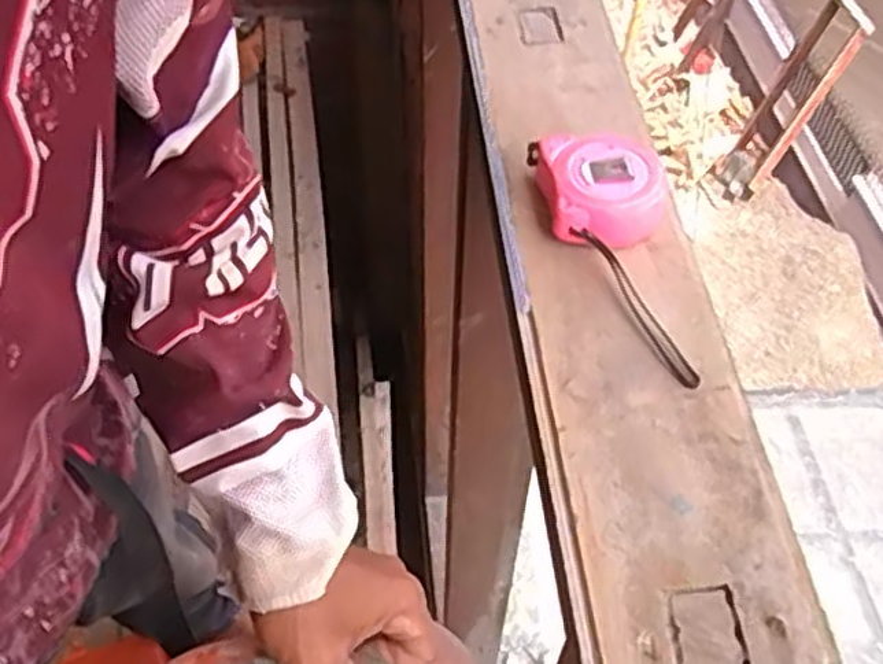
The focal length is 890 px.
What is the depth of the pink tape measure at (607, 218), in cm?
59.3
